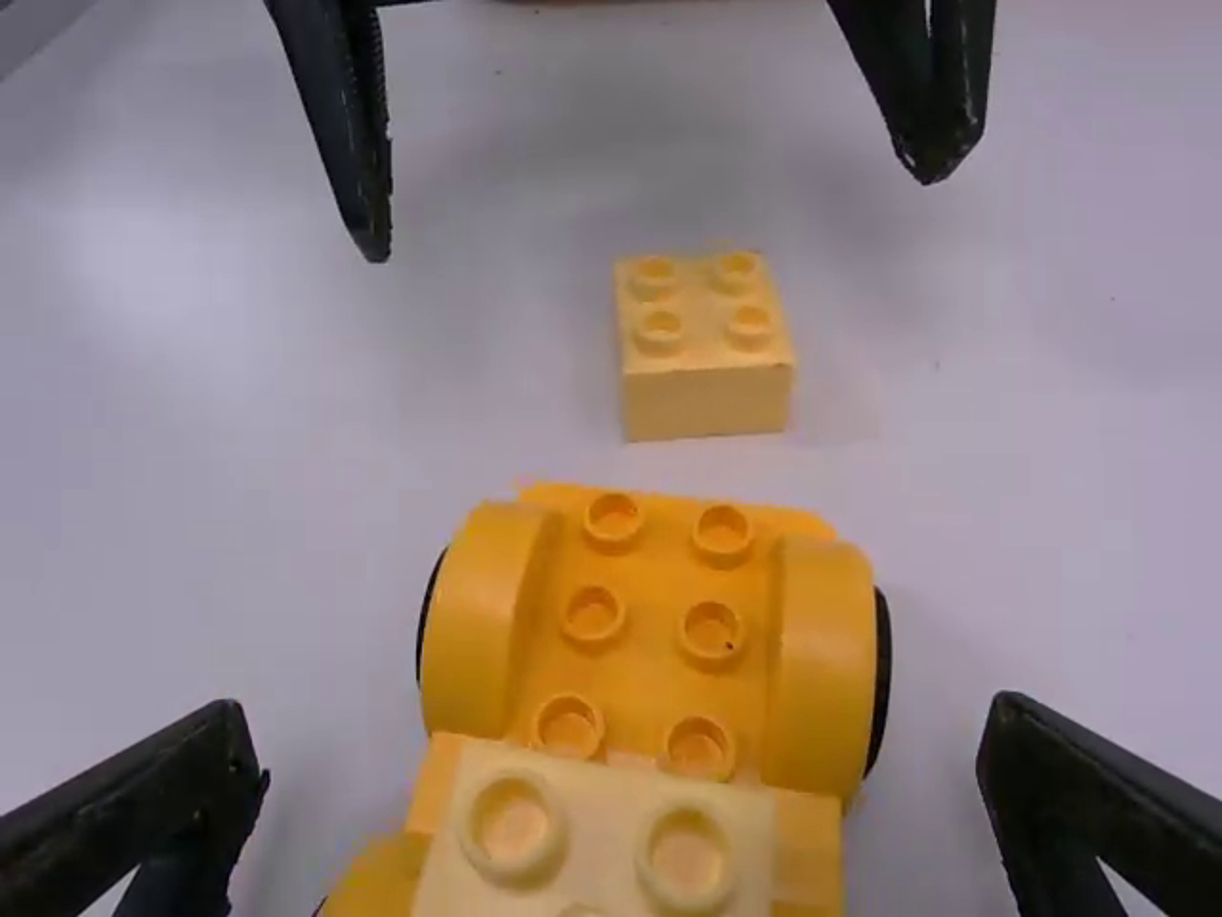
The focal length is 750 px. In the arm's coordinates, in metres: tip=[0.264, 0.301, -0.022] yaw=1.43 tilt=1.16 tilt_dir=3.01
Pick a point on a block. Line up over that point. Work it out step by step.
Block: at (707, 352)
Going straight down, the gripper lands at: (618, 742)
Offset right in the image ≈ 0.017 m
Offset up in the image ≈ 0.072 m
Image right, in the arm's axes = (cos(yaw), sin(yaw)) = (cos(1.43), sin(1.43)) = (0.140, 0.990)
Image up, in the arm's axes = (-sin(yaw), cos(yaw)) = (-0.990, 0.140)
Move = offset right · image right + offset up · image up = 0.017 · (0.140, 0.990) + 0.072 · (-0.990, 0.140) = (-0.069, 0.027) m
Target = tip + move = (0.264, 0.301) + (-0.069, 0.027) = (0.195, 0.328) m
Length of the move = √((-0.069)² + 0.027²) = 0.074 m
Lined up already (within 0.02 m)? 0.074 ≥ 0.02, so no
